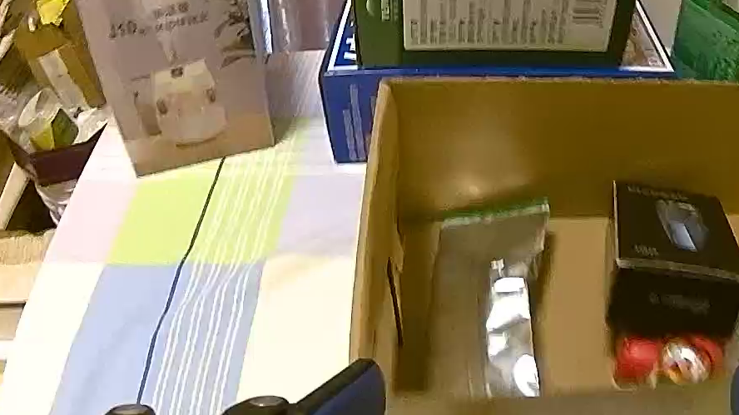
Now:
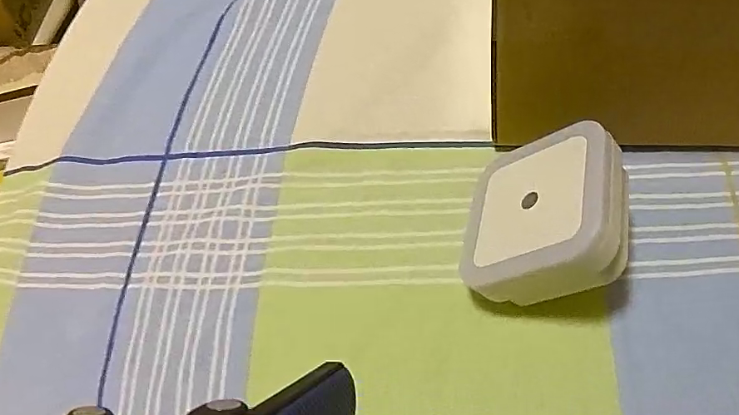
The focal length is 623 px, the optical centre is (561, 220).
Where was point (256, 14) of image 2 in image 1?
[184, 335]
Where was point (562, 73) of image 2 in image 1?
out of view
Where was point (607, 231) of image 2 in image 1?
out of view
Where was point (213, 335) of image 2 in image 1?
out of view
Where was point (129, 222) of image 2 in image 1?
out of view
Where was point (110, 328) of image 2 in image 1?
out of view
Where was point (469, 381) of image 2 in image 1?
out of view
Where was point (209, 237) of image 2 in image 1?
out of view
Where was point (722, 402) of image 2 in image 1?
out of view
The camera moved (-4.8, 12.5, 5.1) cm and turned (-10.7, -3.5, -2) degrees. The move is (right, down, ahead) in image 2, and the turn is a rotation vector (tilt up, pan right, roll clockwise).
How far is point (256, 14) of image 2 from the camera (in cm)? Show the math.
In image 1: (184, 335)
Lens distortion: too large to triangulate
Depth by eye: about 33.0 cm
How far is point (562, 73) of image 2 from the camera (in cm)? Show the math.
In image 1: out of view, so can't triangulate
Depth by eye: about 25.2 cm
